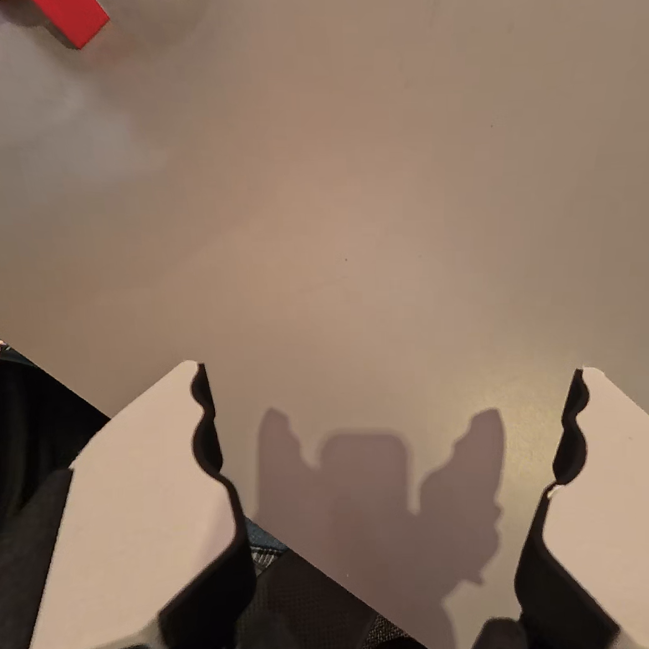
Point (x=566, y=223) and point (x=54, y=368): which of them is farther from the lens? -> point (x=54, y=368)
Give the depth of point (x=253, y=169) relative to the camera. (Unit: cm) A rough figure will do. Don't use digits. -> thirty-one centimetres
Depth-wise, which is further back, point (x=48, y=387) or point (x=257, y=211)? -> point (x=48, y=387)
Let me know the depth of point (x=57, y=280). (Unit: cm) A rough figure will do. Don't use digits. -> thirty-three centimetres
